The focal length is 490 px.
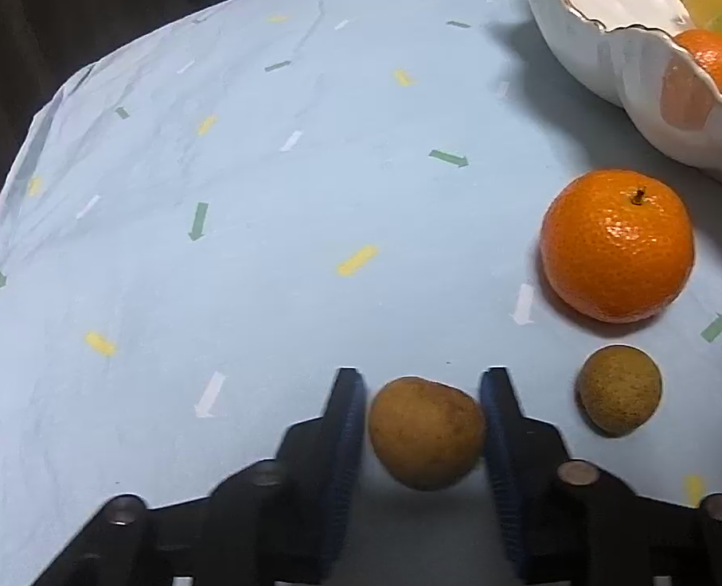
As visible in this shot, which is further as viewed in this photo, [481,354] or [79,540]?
[481,354]

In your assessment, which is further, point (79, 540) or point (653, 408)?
point (653, 408)

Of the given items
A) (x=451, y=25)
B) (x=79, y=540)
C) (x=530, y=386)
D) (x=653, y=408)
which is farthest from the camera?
(x=451, y=25)

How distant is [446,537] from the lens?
0.347 feet

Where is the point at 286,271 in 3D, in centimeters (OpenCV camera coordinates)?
(-2.4, -0.7, 15.7)

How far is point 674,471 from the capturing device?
0.10 metres

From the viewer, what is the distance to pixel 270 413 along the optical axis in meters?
0.13

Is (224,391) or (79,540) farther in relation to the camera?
(224,391)

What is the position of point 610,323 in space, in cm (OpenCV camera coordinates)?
(7.3, 1.0, 13.1)

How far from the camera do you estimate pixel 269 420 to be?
12.9 cm

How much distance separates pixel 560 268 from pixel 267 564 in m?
0.10

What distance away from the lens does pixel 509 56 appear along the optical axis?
21.7 cm

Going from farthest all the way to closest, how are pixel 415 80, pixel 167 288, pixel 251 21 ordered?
pixel 251 21
pixel 415 80
pixel 167 288

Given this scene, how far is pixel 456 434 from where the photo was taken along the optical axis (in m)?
0.10

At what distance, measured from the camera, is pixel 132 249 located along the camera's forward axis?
17.1cm

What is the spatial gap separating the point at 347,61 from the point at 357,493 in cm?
20.3

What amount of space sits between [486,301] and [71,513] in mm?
142

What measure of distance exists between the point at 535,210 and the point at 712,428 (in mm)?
94

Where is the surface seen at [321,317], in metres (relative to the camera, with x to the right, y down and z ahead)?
(-0.012, 0.007, 0.146)

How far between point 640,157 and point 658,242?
0.08 m

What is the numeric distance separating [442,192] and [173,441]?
12.1cm

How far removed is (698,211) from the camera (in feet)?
0.49

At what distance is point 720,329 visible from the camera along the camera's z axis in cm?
12.2
